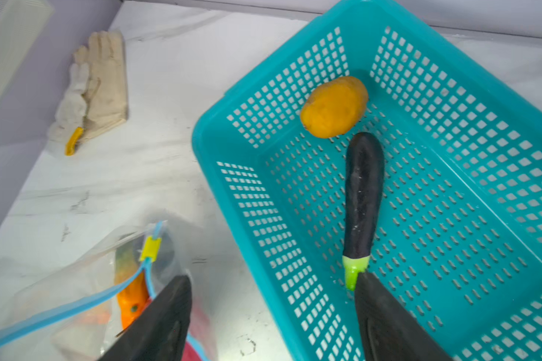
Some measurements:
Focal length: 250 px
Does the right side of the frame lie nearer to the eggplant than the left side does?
yes
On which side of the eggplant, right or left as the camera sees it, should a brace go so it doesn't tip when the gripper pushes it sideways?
right
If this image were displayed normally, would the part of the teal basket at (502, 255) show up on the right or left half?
right
